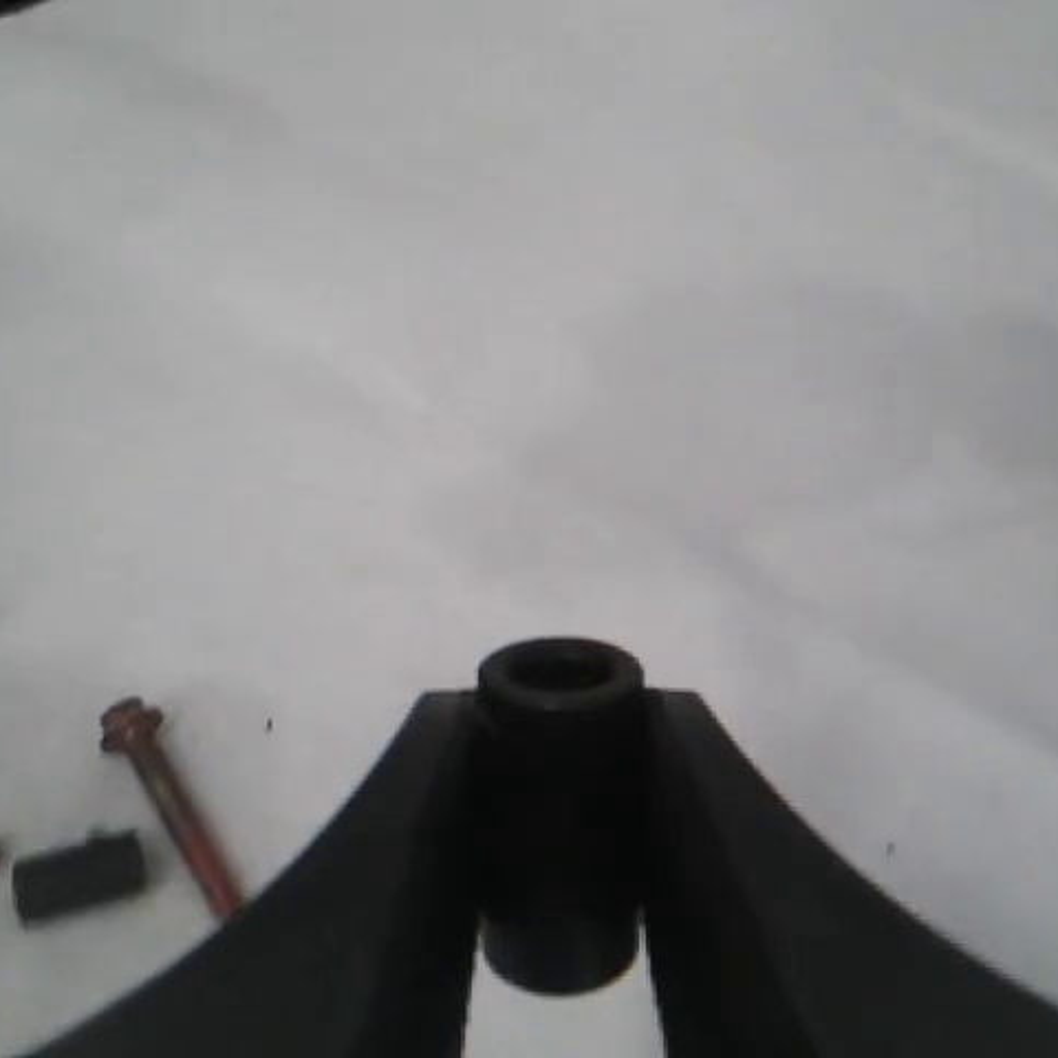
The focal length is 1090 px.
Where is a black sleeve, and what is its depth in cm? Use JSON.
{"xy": [558, 851], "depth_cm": 10.4}
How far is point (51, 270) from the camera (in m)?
0.43
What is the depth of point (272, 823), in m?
0.33
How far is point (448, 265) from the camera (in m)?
0.47
